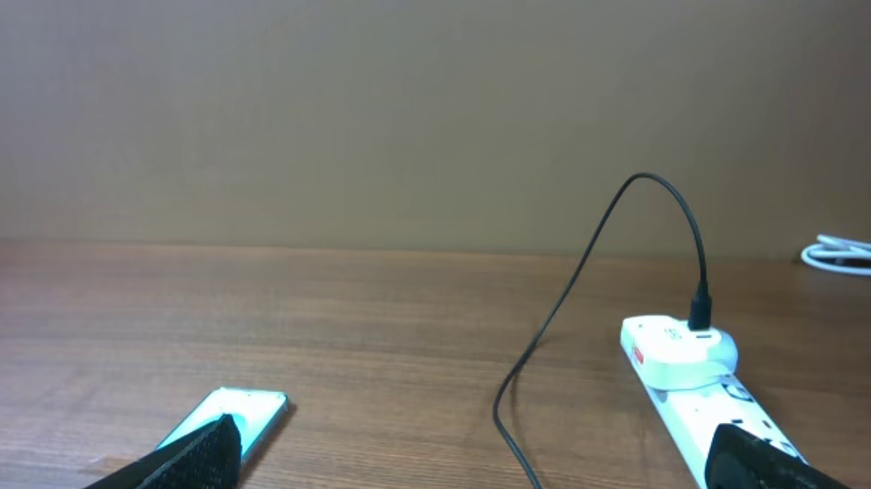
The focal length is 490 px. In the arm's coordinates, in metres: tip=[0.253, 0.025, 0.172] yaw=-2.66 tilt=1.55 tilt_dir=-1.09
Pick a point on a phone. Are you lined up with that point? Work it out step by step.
Phone: at (258, 408)
Going straight down, the gripper lands: below the image
Offset right in the image: about -0.168 m
Offset up in the image: about 0.213 m
Image right, in the arm's axes = (cos(yaw), sin(yaw)) = (cos(-2.66), sin(-2.66)) = (-0.886, -0.463)
Image up, in the arm's axes = (-sin(yaw), cos(yaw)) = (0.463, -0.886)
Move = offset right * image right + offset up * image up = -0.168 * (-0.886, -0.463) + 0.213 * (0.463, -0.886) = (0.247, -0.111) m
Target = tip + move = (0.253, 0.025) + (0.247, -0.111) = (0.500, -0.086) m
Length of the move = sqrt(0.247^2 + (-0.111)^2) = 0.271 m
Lined up (within 0.02 m)? 0.271 >= 0.02, so no
